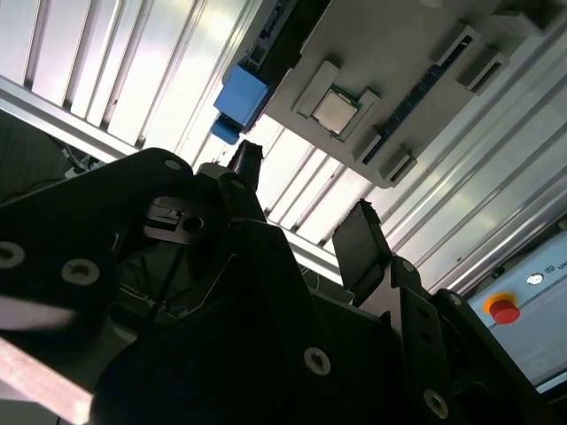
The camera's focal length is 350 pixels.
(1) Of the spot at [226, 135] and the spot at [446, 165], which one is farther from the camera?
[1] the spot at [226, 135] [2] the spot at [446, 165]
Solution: 2
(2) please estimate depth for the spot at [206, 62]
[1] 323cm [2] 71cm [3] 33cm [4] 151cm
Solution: 3
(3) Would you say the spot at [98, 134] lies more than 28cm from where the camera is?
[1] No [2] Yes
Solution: 2
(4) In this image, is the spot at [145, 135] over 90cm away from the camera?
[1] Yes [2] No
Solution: 2
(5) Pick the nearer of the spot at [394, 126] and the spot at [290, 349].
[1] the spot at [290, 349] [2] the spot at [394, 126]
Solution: 1
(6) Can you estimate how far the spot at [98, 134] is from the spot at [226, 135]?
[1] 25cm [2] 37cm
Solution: 1
